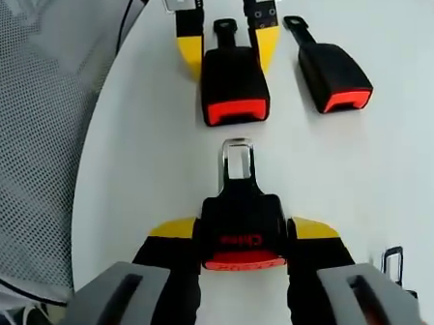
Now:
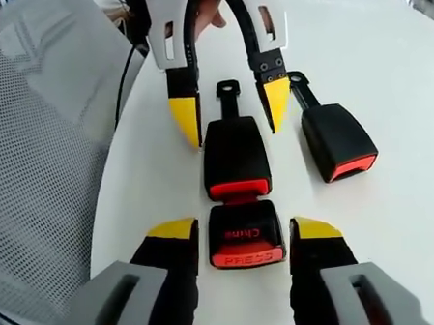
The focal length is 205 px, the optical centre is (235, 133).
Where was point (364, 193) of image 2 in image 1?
[359, 130]
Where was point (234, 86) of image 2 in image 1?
[231, 23]
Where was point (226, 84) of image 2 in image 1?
[223, 21]
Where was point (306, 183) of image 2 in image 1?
[300, 112]
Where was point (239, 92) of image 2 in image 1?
[236, 28]
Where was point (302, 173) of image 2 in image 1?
[296, 103]
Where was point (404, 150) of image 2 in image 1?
[400, 101]
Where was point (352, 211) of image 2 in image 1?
[346, 144]
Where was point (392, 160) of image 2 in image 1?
[388, 106]
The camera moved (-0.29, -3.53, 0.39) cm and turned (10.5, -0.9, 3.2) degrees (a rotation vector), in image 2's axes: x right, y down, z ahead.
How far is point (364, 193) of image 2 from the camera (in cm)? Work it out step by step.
Same point in image 1: (359, 130)
Lens distortion: too large to triangulate
Estimated depth ~ 15.8 cm
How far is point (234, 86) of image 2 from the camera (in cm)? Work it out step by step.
Same point in image 1: (231, 23)
Lens distortion: too large to triangulate
Estimated depth ~ 25.7 cm
